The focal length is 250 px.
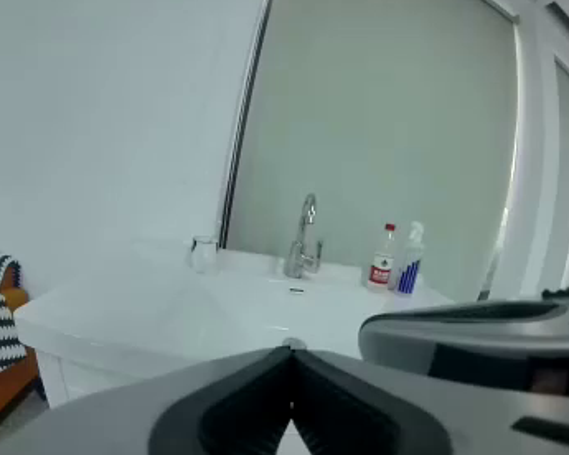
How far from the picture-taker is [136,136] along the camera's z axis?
27.22 inches

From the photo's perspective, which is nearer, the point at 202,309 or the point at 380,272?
the point at 202,309

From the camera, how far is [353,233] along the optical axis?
1033mm

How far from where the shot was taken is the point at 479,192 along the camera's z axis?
1153 millimetres

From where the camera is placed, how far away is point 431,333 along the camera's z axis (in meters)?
0.081

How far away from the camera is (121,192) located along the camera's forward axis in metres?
0.704

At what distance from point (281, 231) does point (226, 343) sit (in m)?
0.569

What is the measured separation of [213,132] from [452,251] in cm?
125.8

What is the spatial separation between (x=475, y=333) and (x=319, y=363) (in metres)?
0.060

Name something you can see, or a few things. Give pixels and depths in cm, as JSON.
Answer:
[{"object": "cup", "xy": [203, 253], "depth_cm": 66.3}]

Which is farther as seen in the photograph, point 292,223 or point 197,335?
point 292,223

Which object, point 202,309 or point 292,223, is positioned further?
point 292,223

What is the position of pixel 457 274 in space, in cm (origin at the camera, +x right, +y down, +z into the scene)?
(94.9, 26.0, 118.9)

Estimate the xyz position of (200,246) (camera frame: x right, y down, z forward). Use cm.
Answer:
(-22.9, 5.2, 65.9)

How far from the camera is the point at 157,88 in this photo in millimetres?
684

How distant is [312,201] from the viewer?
0.672 metres

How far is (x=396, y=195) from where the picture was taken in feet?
3.451

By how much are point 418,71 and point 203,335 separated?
137.6 centimetres
